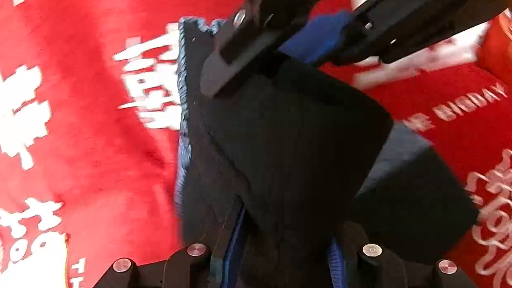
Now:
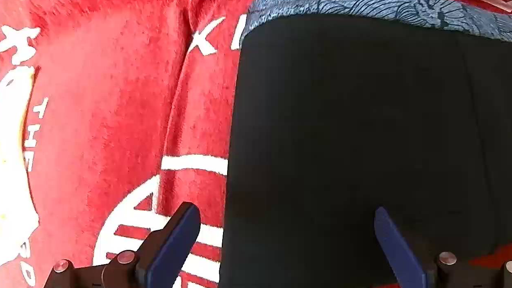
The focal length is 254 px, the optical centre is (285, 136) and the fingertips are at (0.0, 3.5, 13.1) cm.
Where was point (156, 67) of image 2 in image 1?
[160, 230]
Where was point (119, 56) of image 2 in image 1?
[131, 226]
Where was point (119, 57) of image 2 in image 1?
[132, 227]
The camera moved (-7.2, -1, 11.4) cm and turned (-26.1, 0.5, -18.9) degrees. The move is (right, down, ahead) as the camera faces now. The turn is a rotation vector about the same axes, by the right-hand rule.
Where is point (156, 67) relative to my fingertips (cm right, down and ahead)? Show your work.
Same point in image 1: (160, 230)
Lens distortion: too large to triangulate
Estimated depth ≈ 24.0 cm
Right of the camera ≈ -13.9 cm
Down from the camera ≈ -7.4 cm
Offset = (right, down, depth) - fingertips = (-13.9, -7.4, 24.0) - (0.0, 3.5, 13.1) = (-13.9, -10.9, 10.9) cm
Between the fingers? no
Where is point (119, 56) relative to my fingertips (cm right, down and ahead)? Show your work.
Same point in image 1: (131, 226)
Lens distortion: too large to triangulate
Estimated depth ≈ 23.7 cm
Right of the camera ≈ -19.3 cm
Down from the camera ≈ -9.3 cm
Offset = (right, down, depth) - fingertips = (-19.3, -9.3, 23.7) - (0.0, 3.5, 13.1) = (-19.3, -12.8, 10.6) cm
Between the fingers? no
